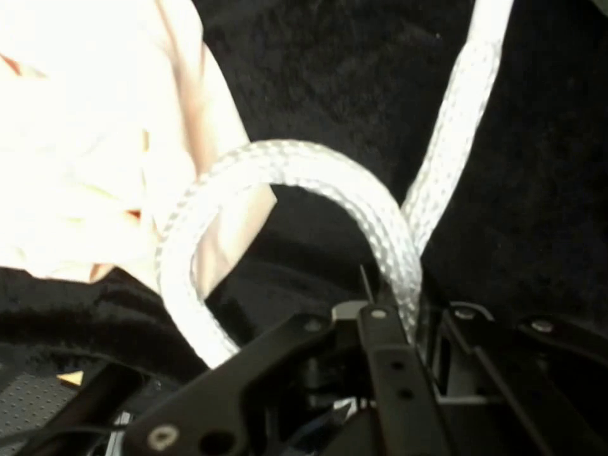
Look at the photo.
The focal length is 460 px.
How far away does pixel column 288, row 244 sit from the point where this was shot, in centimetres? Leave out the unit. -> 31.1
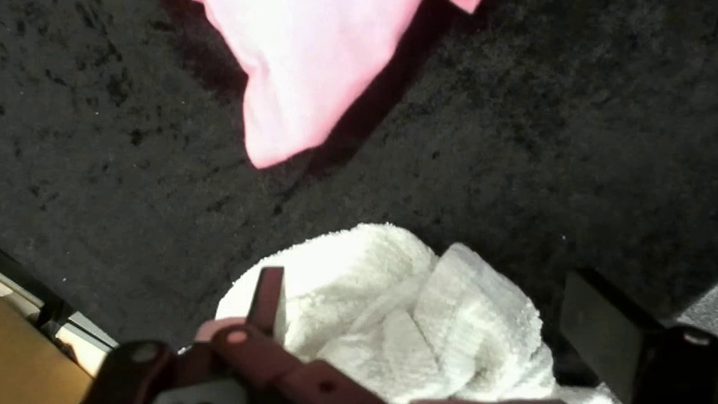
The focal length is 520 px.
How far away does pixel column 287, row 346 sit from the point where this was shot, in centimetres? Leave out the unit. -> 18.5
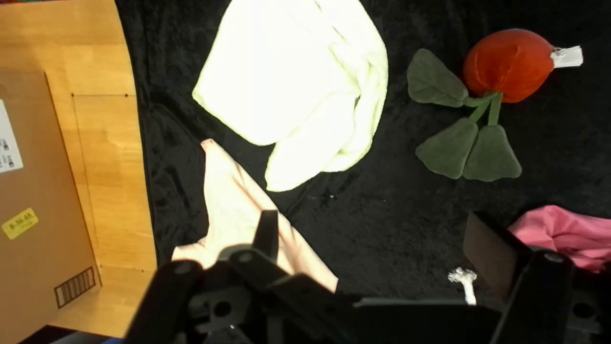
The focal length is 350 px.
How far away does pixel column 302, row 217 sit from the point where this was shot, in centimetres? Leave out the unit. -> 51.8
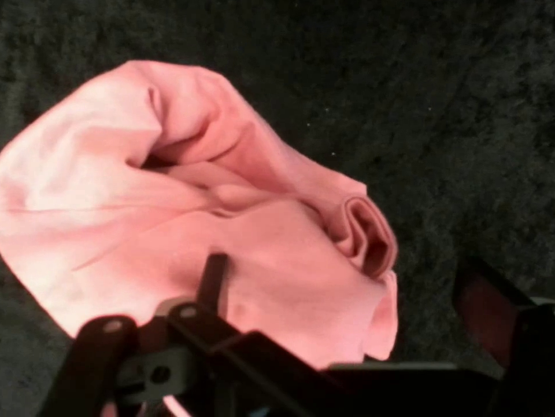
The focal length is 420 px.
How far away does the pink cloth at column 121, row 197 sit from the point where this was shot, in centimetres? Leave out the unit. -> 15.6
